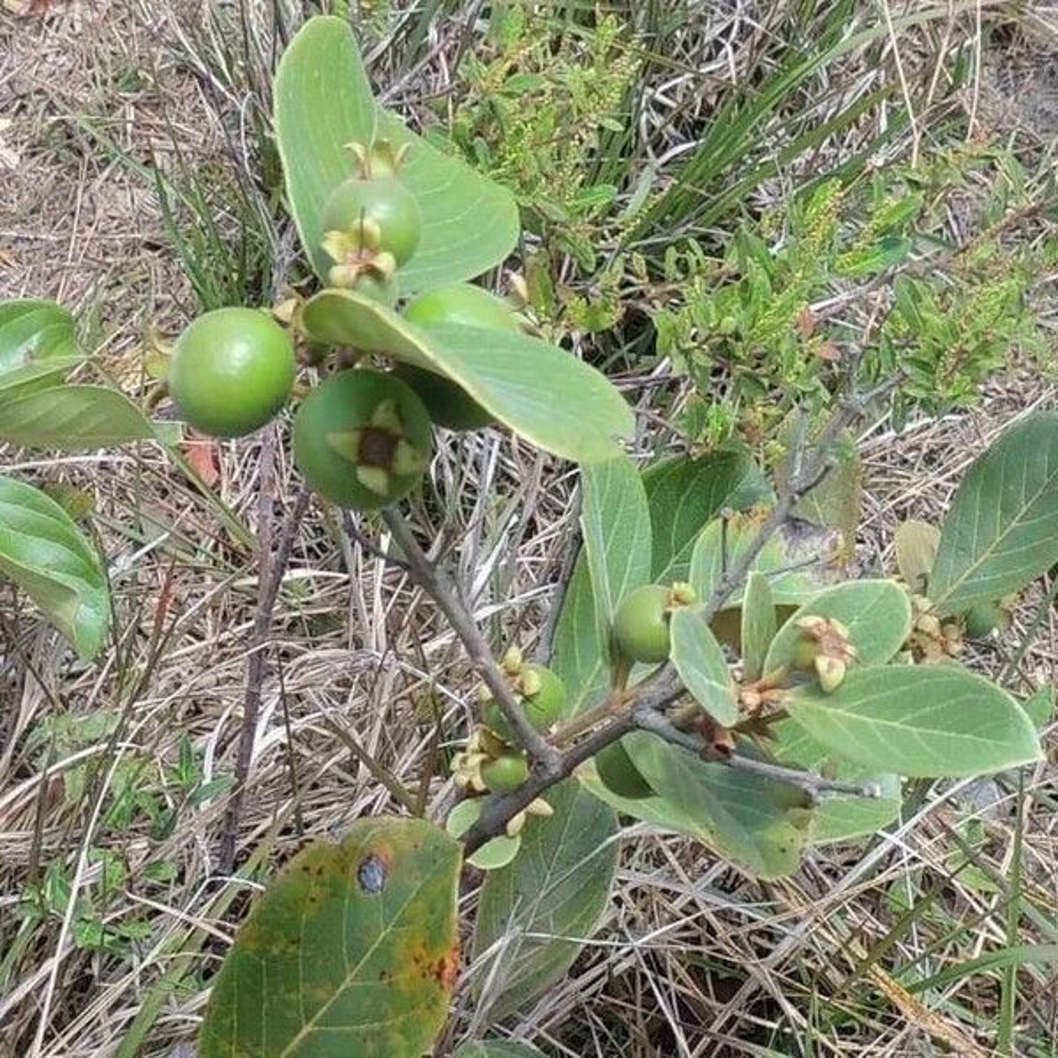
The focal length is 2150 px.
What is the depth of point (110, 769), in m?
0.65
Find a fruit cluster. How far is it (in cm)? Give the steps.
Location: (351, 402)
Edge pixels: (295, 462), (418, 208)
Span in pixels = sqrt((418 - 295)^2 + (462 - 208)^2) = 282 px
True span ≈ 5.0 cm
Distance from the camera = focal length * true span / span in pixels = 2150 * 5.0 / 282 = 38.1 cm
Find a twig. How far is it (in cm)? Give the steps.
Location: (669, 678)
Edge pixels: (471, 850), (898, 378)
Span in pixels = sqrt((898 - 471)^2 + (850 - 378)^2) = 636 px
True span ≈ 13.8 cm
Distance from the camera = focal length * true span / span in pixels = 2150 * 13.8 / 636 = 46.7 cm
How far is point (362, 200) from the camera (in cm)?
38.2
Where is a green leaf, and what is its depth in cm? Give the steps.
Location: (489, 372)
Edge pixels: (309, 302), (630, 432)
Span in pixels = sqrt((630 - 309)^2 + (432 - 302)^2) = 346 px
True span ≈ 5.7 cm
Distance from the camera = focal length * true span / span in pixels = 2150 * 5.7 / 346 = 35.4 cm
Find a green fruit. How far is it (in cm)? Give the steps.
Location: (466, 314)
Edge pixels: (443, 425), (464, 283)
Span in pixels = sqrt((464 - 443)^2 + (425 - 283)^2) = 144 px
True span ≈ 2.6 cm
Distance from the camera = focal length * true span / span in pixels = 2150 * 2.6 / 144 = 38.8 cm
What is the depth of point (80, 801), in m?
0.67
